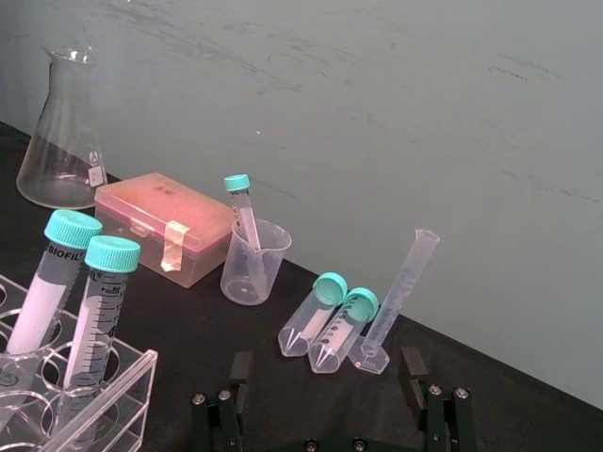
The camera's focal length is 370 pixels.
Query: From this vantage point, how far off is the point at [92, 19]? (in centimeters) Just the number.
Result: 73
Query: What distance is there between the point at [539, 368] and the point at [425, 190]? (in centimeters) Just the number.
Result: 38
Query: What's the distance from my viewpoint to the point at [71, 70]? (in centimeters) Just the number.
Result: 35
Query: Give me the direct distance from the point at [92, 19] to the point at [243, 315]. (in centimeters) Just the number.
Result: 73
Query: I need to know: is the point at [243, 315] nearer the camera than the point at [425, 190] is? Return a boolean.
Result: True
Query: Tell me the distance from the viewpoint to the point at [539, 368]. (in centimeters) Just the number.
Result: 65
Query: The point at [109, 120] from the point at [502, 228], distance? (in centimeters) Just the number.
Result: 81
